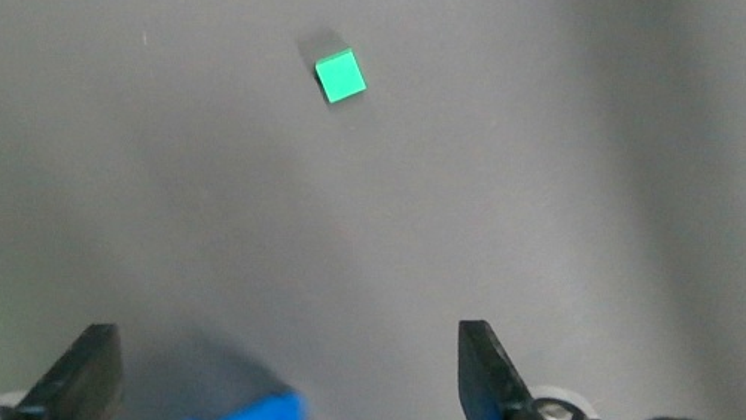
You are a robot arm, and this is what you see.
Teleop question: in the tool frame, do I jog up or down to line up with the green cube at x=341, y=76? It's up in the gripper's frame.
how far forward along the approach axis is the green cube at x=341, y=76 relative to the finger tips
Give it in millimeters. I'd say 383 millimeters.
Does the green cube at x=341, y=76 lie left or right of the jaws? Right, no doubt.
